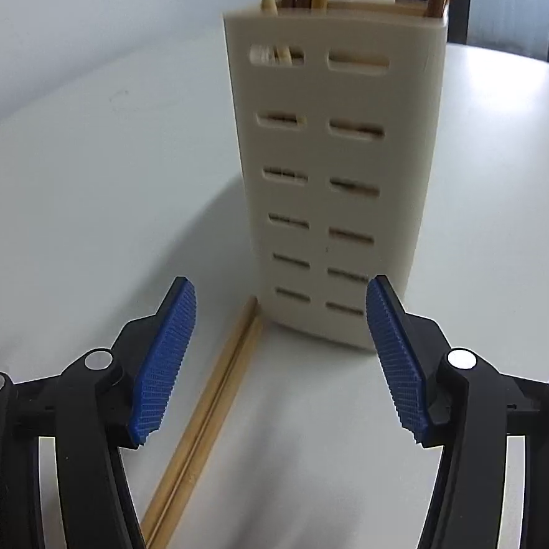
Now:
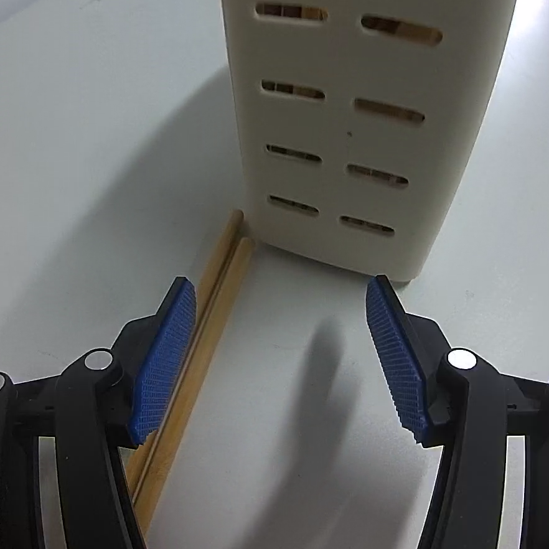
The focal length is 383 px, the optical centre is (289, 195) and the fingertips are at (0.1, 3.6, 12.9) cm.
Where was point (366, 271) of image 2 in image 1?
[353, 348]
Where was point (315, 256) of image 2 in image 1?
[313, 336]
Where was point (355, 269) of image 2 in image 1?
[344, 347]
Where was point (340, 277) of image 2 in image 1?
[335, 349]
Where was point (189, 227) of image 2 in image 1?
[212, 313]
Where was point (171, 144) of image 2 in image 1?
[199, 241]
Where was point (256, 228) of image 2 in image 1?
[267, 308]
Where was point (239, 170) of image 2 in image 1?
[253, 258]
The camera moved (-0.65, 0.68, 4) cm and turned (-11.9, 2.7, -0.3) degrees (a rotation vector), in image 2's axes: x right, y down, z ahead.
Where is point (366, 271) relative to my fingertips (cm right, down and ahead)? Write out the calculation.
Match in image 1: (353, 348)
Lens distortion: too large to triangulate
Depth ≈ 13.5 cm
Right of the camera = (x - centre x) × depth / focal length = (366 - 289) × 13.5 / 383 = 2.7 cm
Down from the camera = (y - centre y) × depth / focal length = (271 - 195) × 13.5 / 383 = 2.7 cm
From the fingertips = (right, down, depth) - fingertips = (2.7, 2.7, 13.5) - (0.1, 3.6, 12.9) = (2.6, -0.9, 0.6) cm
Would the fingertips close on that exact spot? maybe
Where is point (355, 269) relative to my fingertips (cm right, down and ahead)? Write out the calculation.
Match in image 1: (344, 347)
Lens distortion: too large to triangulate
Depth ≈ 13.7 cm
Right of the camera = (x - centre x) × depth / focal length = (355 - 289) × 13.7 / 383 = 2.4 cm
Down from the camera = (y - centre y) × depth / focal length = (269 - 195) × 13.7 / 383 = 2.6 cm
From the fingertips = (right, down, depth) - fingertips = (2.4, 2.6, 13.7) - (0.1, 3.6, 12.9) = (2.3, -1.0, 0.8) cm
Would the fingertips close on that exact spot? maybe
